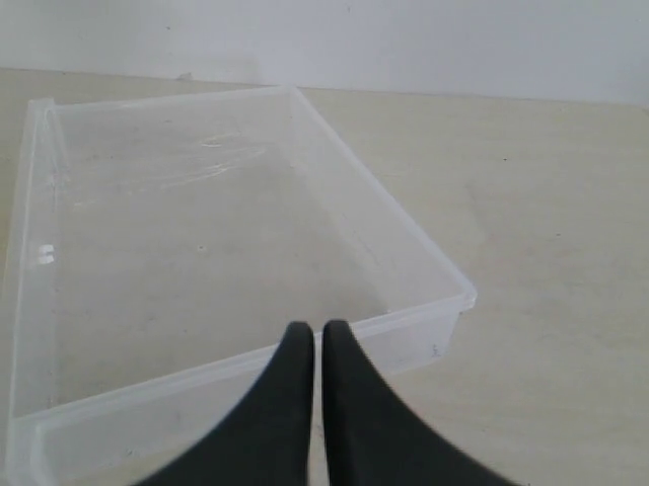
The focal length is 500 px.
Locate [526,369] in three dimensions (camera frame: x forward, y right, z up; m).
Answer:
(0.324, 0.131, -0.094)

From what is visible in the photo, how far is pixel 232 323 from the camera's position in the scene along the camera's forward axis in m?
0.341

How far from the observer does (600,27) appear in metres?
0.591

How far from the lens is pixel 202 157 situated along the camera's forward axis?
0.510 meters

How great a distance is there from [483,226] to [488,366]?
153 mm

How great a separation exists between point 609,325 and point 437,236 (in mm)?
141

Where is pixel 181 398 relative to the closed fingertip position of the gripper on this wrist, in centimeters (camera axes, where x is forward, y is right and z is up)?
(13.0, -7.0, -5.6)

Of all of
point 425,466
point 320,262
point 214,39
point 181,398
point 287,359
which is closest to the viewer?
point 425,466

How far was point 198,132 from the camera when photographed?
521 mm

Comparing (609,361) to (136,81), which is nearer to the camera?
(609,361)

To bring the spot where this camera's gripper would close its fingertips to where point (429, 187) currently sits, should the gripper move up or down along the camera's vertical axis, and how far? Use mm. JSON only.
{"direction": "up", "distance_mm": 66}

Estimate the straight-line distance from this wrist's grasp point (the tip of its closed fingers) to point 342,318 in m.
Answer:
0.233

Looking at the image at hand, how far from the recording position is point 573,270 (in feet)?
1.321

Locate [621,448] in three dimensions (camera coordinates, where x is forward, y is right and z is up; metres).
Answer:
(0.284, 0.168, -0.128)

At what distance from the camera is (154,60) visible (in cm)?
66.4

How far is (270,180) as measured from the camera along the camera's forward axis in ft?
1.587

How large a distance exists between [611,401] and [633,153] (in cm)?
36.1

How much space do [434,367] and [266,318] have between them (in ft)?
0.382

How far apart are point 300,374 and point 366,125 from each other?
52.1cm

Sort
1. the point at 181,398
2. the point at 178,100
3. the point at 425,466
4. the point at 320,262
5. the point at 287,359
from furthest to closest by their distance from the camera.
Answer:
1. the point at 178,100
2. the point at 320,262
3. the point at 181,398
4. the point at 287,359
5. the point at 425,466

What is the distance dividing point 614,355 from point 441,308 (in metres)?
0.142

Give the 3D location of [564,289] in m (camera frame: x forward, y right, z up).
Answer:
(0.385, 0.184, -0.051)

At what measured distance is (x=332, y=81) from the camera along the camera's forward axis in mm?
663

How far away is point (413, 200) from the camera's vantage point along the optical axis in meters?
0.468

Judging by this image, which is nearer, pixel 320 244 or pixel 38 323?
pixel 38 323

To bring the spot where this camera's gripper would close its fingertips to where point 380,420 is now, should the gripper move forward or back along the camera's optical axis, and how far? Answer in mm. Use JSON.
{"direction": "back", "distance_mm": 44}

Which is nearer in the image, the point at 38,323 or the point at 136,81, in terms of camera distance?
the point at 38,323
